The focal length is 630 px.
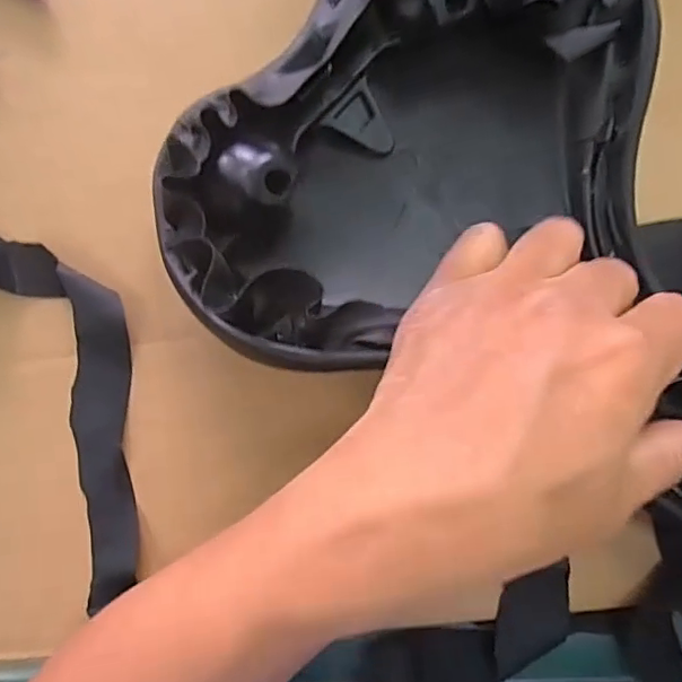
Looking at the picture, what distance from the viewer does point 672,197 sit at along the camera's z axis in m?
0.30

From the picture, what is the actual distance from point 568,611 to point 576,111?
187mm

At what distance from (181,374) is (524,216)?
154mm

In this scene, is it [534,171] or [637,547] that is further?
[637,547]

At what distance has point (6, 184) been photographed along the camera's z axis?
0.871 feet

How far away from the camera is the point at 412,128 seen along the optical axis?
9.12 inches

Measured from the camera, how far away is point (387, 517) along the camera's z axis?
150mm

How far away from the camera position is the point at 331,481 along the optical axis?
165mm

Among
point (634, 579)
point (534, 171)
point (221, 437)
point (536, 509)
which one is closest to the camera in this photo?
point (536, 509)

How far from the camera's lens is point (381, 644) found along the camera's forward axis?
10.11 inches

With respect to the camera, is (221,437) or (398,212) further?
(221,437)

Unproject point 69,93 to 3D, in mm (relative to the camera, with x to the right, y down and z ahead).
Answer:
(-116, -104, 267)

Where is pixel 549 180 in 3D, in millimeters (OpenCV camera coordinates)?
(69, -53, 220)

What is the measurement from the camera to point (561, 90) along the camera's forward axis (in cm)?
21.8

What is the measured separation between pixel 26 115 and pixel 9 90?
14mm

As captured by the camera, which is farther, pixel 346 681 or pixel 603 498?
pixel 346 681

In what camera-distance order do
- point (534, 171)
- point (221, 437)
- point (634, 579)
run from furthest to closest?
point (221, 437) > point (634, 579) > point (534, 171)

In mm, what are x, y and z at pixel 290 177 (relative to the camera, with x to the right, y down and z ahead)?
(-17, -51, 205)

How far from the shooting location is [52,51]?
270mm

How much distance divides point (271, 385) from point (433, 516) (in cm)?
16.4

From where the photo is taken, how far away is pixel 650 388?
0.540 feet

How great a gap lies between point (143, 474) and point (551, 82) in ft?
0.70
